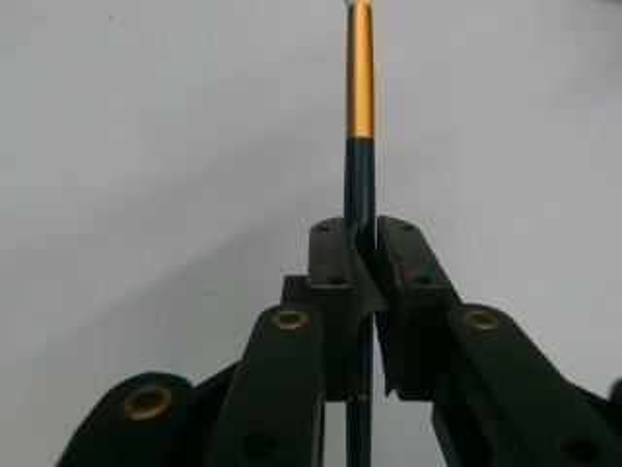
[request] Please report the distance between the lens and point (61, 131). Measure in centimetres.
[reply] about 17.9 centimetres
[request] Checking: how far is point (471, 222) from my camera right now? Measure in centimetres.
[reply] about 17.6 centimetres
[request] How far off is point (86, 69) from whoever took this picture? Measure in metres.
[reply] about 0.188 metres
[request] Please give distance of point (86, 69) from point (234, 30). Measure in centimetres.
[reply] about 6.8 centimetres
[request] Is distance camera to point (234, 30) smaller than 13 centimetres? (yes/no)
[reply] no
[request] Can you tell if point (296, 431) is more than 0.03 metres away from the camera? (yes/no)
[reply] yes
